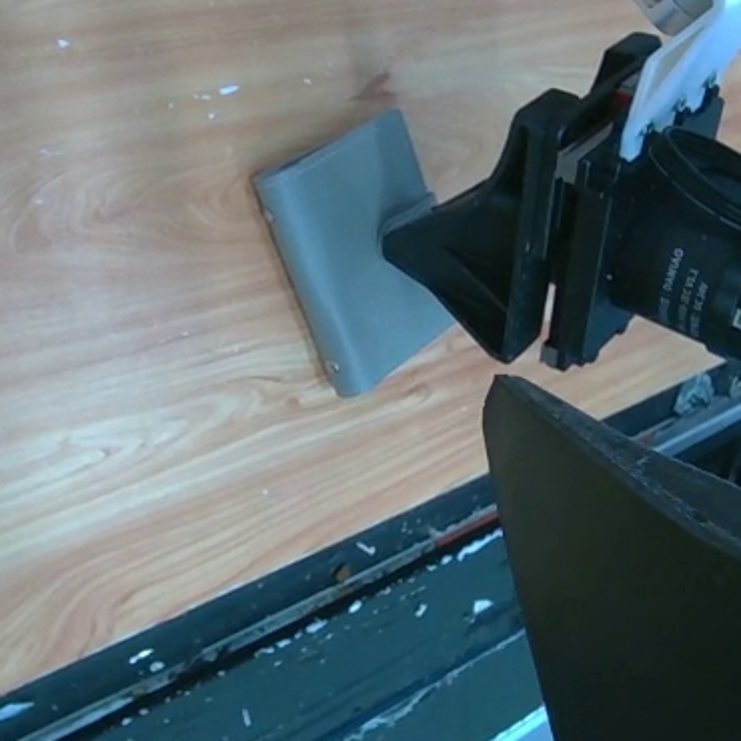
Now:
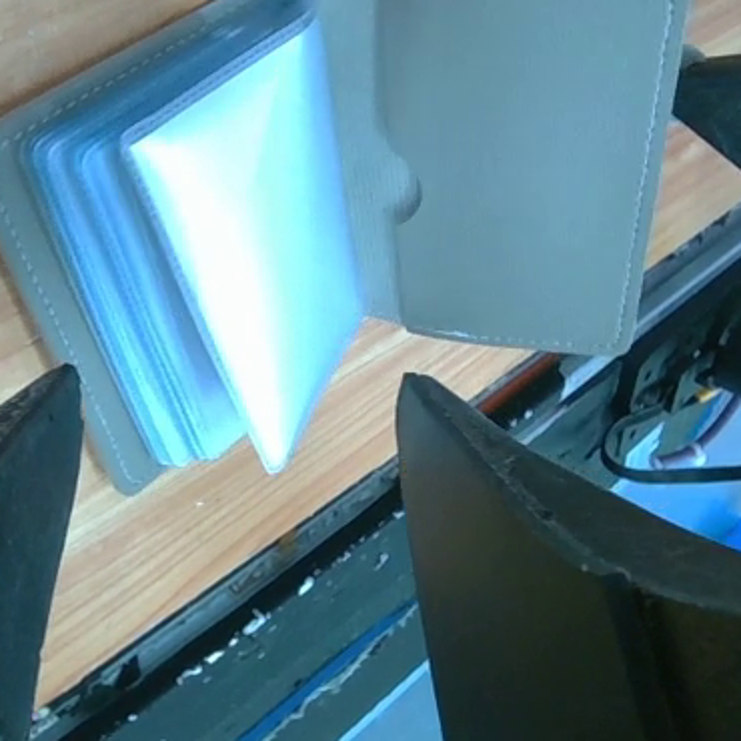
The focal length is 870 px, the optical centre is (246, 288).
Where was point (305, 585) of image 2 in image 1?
[354, 606]
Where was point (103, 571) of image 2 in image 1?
[200, 521]
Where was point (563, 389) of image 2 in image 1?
hidden
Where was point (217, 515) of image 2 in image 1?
[278, 506]
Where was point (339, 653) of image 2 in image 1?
[393, 695]
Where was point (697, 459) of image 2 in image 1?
out of view
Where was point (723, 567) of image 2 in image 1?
on the gripper
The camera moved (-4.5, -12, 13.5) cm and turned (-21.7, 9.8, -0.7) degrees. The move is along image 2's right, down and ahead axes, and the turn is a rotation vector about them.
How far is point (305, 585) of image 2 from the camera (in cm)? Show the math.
Same point in image 1: (354, 606)
Lens distortion: small
With the camera's turn undone = (354, 606) rotated by (21.7, -9.8, 0.7) degrees = (199, 262)
Parallax in y = 262 - 585 = -323 px
Pixels from centre = 262 - 288 = -26 px
Depth = (focal length * move down - pixels from centre * move ahead) / parallax = (870 * (-12) - (-26) * 13.5) / (-323) = (-10440 - (-351)) / (-323) = -10089 / (-323) = 31.2 cm
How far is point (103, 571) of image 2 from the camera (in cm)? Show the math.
Same point in image 1: (200, 521)
Lens distortion: small
With the camera's turn undone = (200, 521) rotated by (21.7, -9.8, 0.7) degrees = (49, 185)
Parallax in y = 185 - 571 = -386 px
Pixels from centre = 185 - 288 = -103 px
Depth = (focal length * move down - pixels from centre * move ahead) / parallax = (870 * (-12) - (-103) * 13.5) / (-386) = (-10440 - (-1390.5)) / (-386) = -9049.5 / (-386) = 23.4 cm
